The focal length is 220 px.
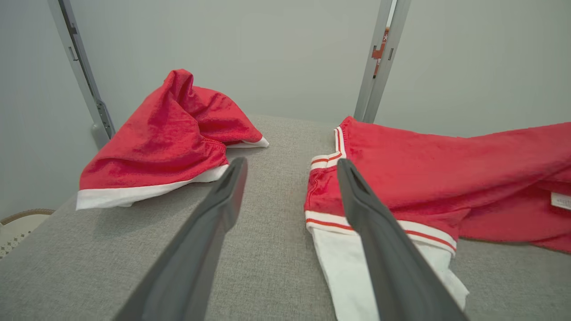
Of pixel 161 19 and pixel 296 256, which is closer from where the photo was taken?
pixel 296 256

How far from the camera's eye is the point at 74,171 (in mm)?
595

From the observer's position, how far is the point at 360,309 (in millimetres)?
167

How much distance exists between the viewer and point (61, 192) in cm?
56.2

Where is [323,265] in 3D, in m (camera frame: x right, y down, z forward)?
(0.034, 0.100, 0.193)

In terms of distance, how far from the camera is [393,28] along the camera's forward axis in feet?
2.034

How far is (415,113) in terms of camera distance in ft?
2.434

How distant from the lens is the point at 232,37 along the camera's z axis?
67.1 cm

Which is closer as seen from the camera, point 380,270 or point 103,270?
point 380,270

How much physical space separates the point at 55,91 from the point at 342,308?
0.759 m

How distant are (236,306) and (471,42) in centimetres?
86.1

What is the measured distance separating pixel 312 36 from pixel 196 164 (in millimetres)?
574

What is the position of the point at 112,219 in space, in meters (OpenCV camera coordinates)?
(-0.189, 0.072, 0.232)

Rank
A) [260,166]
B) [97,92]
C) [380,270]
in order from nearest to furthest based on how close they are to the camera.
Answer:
[380,270] → [260,166] → [97,92]

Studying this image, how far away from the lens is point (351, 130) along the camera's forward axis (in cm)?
36.6

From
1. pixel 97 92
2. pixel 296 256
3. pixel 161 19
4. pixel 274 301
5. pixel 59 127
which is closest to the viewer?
pixel 274 301

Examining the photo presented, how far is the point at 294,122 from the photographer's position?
0.459 meters

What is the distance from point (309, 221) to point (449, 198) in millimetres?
149

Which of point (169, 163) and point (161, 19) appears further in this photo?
point (161, 19)

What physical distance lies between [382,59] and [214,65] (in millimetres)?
541

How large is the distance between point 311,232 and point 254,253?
0.194 ft

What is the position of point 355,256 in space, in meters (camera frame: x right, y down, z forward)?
(0.066, 0.095, 0.200)

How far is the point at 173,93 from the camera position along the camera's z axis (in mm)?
249
